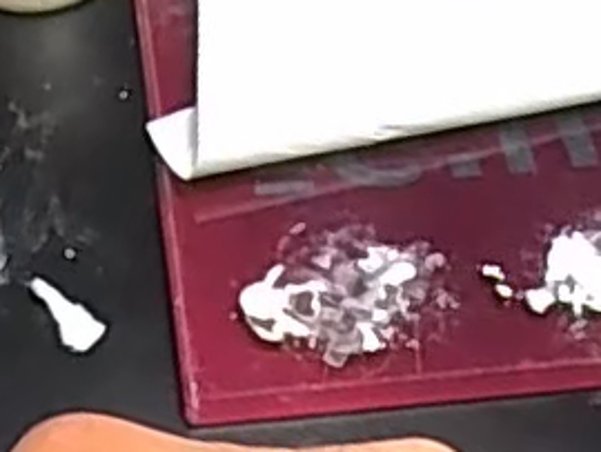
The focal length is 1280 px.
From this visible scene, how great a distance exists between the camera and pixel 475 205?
0.298m

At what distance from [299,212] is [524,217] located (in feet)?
0.164

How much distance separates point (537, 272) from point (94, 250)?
99 millimetres

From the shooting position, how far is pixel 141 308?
0.936 feet

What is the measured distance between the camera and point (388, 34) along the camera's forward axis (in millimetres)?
307

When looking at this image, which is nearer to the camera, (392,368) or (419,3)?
(392,368)

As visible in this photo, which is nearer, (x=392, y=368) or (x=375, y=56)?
(x=392, y=368)

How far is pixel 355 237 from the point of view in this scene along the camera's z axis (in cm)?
28.8

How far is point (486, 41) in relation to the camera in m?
0.308

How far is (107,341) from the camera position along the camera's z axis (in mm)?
281

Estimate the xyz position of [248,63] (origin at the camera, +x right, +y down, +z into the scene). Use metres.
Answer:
(-0.012, -0.037, 0.296)

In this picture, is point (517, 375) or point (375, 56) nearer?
point (517, 375)

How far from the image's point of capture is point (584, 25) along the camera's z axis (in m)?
0.310

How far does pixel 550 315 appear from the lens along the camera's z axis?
281mm

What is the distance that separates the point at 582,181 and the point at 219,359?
97mm

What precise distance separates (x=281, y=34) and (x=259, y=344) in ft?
0.249

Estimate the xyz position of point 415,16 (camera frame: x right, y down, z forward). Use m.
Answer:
(0.027, -0.050, 0.310)

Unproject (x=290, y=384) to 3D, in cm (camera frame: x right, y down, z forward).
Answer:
(-0.2, 3.3, 26.8)

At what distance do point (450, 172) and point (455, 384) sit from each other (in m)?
0.058

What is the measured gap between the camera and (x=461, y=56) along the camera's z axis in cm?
30.6

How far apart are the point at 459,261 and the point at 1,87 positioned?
123 millimetres
